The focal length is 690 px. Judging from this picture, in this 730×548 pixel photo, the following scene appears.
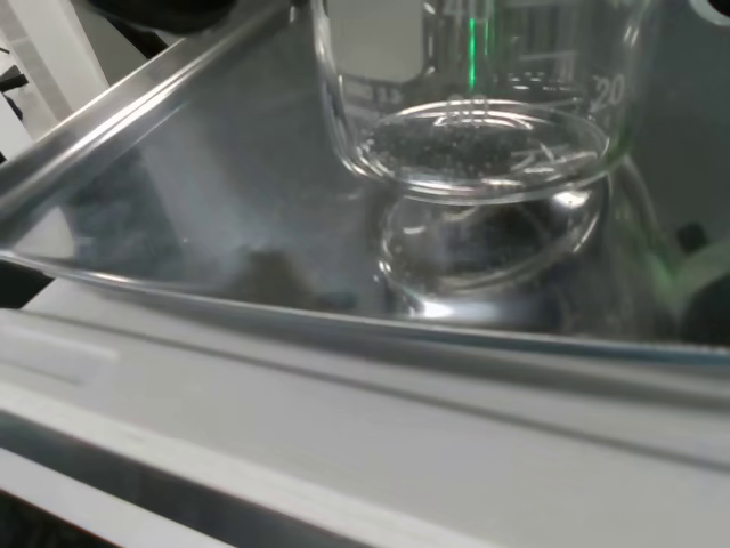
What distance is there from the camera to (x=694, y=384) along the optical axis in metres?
0.091

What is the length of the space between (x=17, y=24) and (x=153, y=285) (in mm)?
2624

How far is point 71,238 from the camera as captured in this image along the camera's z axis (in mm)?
156

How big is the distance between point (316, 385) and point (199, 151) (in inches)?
3.34

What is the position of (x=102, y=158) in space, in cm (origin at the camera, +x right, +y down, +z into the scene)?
(-6.9, -3.0, 18.2)

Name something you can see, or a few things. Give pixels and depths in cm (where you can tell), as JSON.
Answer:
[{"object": "steel pan", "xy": [195, 216], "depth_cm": 14.9}, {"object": "clear beaker", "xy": [478, 97]}]

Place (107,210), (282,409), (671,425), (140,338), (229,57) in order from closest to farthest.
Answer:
(671,425), (282,409), (140,338), (107,210), (229,57)

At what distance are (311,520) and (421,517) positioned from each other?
1.5cm

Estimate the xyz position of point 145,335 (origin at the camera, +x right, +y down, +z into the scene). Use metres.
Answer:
(-0.043, 0.012, 0.135)

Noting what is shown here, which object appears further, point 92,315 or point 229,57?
point 229,57

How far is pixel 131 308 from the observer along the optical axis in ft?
0.468

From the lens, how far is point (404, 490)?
0.093 metres

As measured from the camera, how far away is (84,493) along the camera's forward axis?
11.4 centimetres

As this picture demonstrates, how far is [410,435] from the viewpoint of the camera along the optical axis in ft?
0.327

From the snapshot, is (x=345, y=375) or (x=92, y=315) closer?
(x=345, y=375)

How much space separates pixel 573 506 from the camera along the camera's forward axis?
86mm

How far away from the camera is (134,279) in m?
0.137
